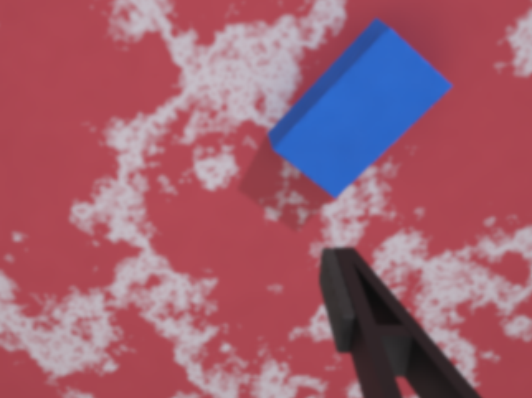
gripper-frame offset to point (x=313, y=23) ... 6.7 centimeters to the right; 0.6 centimeters up; 18.0 centimeters forward
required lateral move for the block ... right
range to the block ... 26.6 centimeters
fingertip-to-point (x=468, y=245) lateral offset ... 16.3 centimeters to the right
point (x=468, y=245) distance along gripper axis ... 18.0 centimeters
